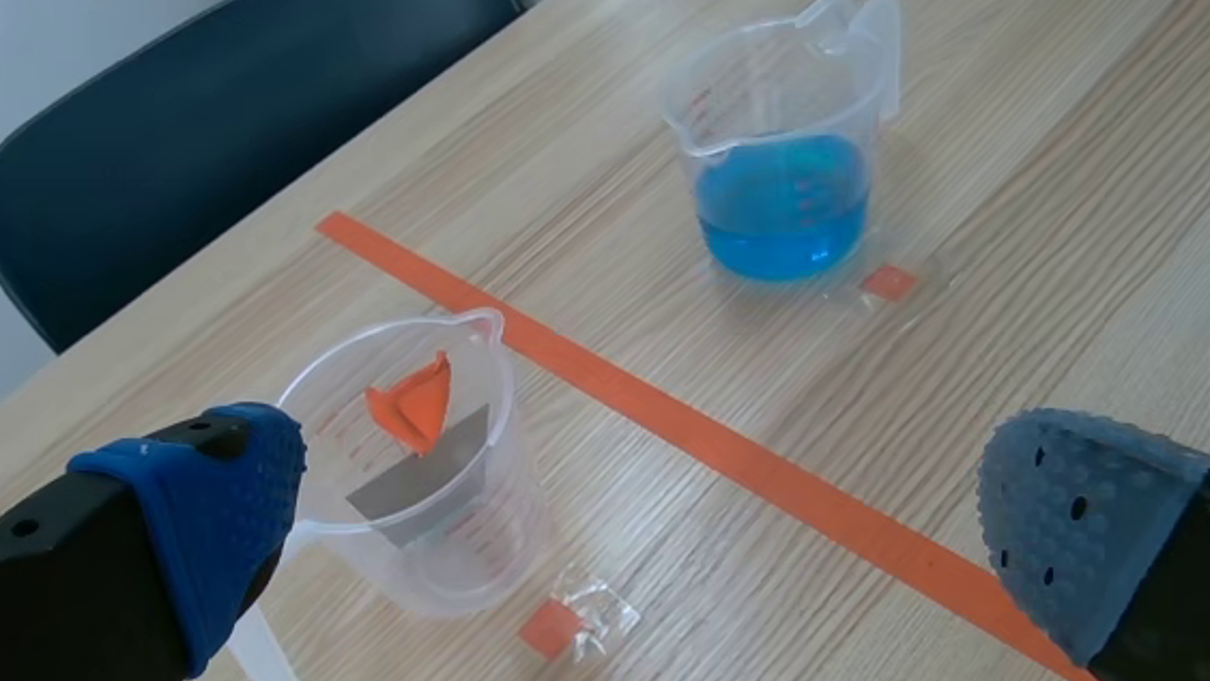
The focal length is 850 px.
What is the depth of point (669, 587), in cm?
31.5
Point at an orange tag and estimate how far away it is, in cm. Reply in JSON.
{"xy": [409, 411], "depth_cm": 30.4}
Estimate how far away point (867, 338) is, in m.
0.36
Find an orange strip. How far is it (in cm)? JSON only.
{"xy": [901, 551], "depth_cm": 29.9}
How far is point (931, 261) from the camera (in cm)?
38.1
